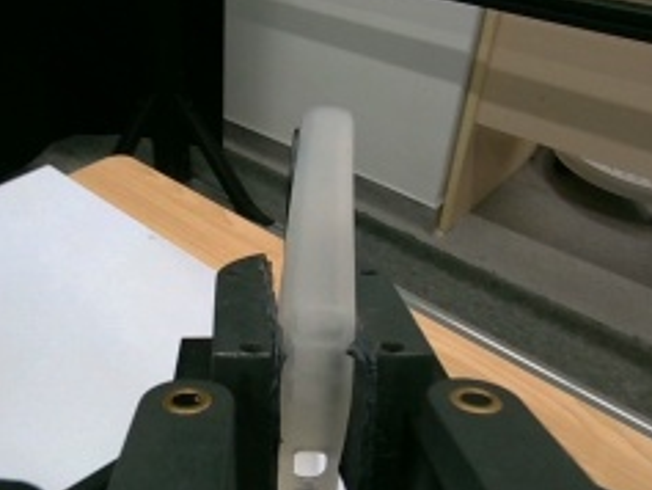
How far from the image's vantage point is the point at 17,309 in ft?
1.54

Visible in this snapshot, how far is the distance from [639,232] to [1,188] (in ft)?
5.26

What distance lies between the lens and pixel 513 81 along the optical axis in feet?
4.47

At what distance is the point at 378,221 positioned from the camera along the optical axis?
1.69 meters

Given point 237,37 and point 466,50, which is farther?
point 237,37

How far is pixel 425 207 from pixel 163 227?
3.689ft

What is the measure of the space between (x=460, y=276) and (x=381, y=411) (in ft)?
4.86

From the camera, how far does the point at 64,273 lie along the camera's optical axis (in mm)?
510

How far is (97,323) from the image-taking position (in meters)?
0.47

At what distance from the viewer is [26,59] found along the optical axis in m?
1.26

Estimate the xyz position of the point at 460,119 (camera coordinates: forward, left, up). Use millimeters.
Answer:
(1467, -309, 292)

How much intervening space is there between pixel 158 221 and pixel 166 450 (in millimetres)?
582

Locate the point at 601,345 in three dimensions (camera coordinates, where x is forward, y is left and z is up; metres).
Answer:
(1.368, -0.586, -0.219)

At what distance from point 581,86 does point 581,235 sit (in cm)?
51.5

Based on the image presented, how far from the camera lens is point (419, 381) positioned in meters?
0.08

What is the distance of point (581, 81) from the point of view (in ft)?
4.19

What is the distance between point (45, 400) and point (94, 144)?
139.7cm

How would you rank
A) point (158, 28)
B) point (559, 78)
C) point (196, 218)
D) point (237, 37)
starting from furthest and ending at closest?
point (237, 37)
point (158, 28)
point (559, 78)
point (196, 218)

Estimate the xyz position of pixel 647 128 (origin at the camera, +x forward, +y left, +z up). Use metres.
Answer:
(1.244, -0.610, 0.223)

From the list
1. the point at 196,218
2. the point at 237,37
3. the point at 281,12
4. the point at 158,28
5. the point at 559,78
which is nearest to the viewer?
the point at 196,218

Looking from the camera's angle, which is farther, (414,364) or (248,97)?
(248,97)

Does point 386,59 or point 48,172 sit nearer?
point 48,172

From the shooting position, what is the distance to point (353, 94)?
5.237 ft
